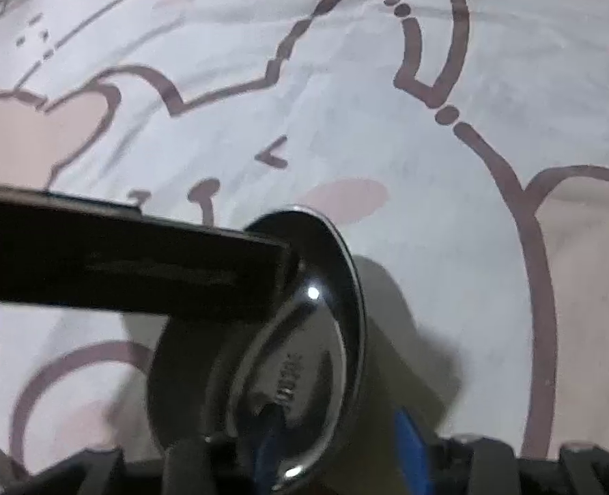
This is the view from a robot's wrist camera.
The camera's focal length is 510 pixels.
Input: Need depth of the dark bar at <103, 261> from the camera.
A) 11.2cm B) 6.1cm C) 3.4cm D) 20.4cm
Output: A)
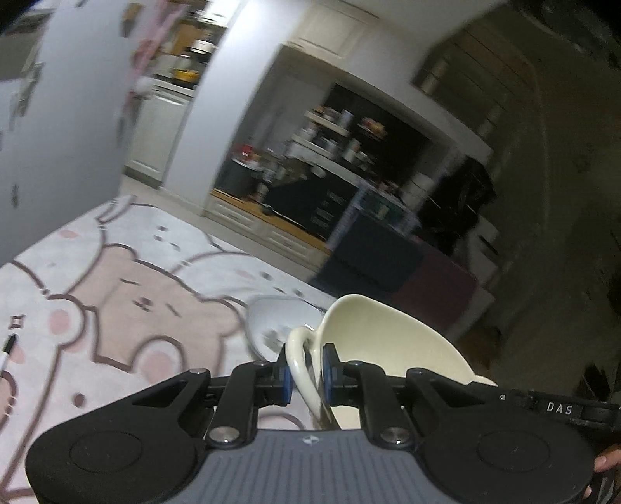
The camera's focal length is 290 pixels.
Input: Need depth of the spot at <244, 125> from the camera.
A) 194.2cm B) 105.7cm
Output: A)
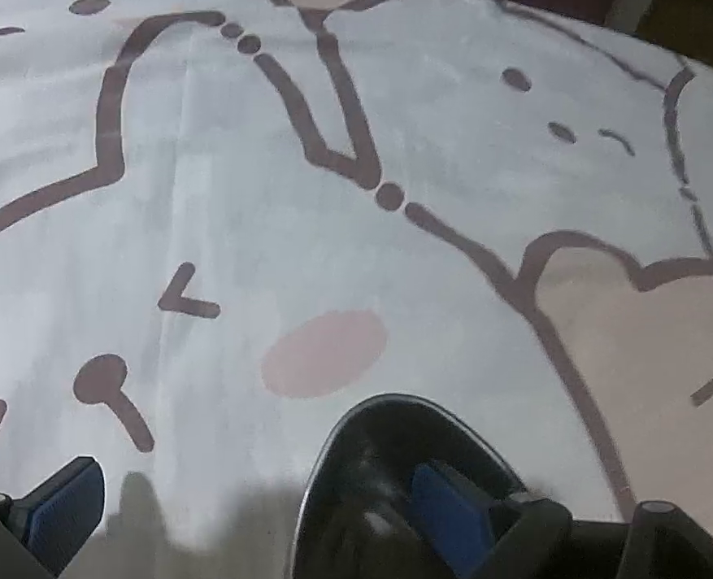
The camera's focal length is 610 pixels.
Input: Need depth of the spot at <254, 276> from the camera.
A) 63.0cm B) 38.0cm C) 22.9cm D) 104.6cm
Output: C)
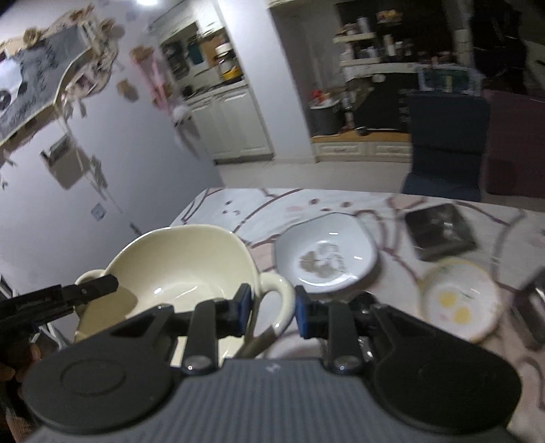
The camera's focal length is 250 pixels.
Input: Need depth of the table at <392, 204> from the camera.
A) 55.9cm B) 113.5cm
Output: A)
